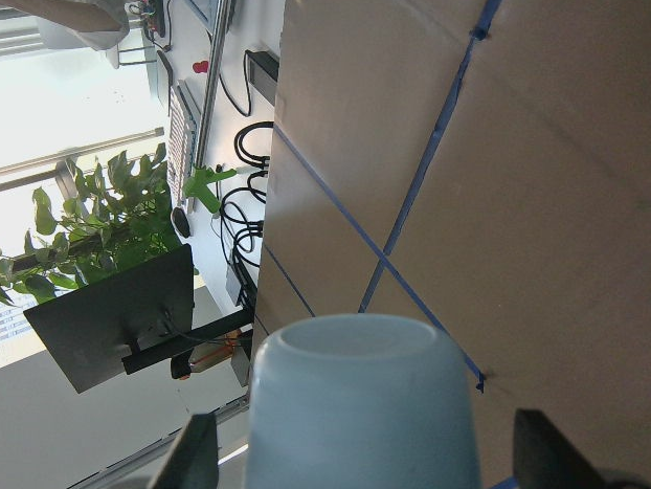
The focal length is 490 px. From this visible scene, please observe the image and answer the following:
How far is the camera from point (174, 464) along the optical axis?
0.12 m

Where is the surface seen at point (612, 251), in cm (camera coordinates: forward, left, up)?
(30.2, -17.9, -0.5)

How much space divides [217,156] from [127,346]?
0.49 meters

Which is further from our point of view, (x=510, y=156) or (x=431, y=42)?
(x=431, y=42)

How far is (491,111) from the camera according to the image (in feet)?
1.12

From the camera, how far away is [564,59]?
0.28 metres

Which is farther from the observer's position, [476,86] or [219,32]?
[219,32]

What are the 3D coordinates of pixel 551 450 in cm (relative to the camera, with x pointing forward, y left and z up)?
(12.0, -5.6, -5.1)

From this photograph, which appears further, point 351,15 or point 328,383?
point 351,15

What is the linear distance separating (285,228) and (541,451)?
0.61m

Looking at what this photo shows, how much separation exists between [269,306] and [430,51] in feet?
2.04

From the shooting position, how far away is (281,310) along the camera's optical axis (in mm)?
856

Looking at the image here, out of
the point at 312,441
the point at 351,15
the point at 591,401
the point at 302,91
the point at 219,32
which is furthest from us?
the point at 219,32

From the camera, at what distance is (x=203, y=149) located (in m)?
0.89

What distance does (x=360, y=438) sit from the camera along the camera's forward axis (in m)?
0.12

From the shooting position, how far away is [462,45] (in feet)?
1.12

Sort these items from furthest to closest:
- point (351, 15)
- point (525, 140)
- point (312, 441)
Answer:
point (351, 15)
point (525, 140)
point (312, 441)

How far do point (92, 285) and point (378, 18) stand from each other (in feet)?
2.40

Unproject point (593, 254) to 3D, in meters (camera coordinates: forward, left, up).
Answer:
(0.314, -0.173, -0.007)

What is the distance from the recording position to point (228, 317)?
3.921ft

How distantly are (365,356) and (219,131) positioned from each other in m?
0.96

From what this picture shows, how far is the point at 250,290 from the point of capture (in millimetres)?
1174

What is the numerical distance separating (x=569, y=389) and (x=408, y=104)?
0.849 feet
